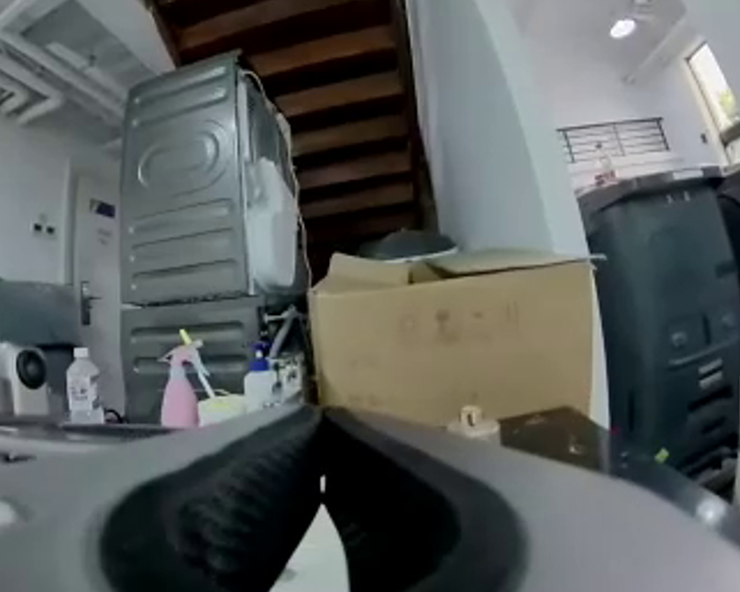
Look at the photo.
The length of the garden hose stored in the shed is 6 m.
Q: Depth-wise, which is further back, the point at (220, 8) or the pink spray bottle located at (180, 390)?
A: Of the point at (220, 8) and the pink spray bottle located at (180, 390), the one farther from the camera is the point at (220, 8).
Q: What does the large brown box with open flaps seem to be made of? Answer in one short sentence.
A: It seems to be made of cardboard.
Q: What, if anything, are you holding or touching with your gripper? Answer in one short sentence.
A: I don't appear to be holding any object in my gripper.
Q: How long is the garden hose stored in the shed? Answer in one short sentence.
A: The garden hose is 6 m long.
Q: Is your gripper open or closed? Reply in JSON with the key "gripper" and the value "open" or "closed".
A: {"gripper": "closed"}
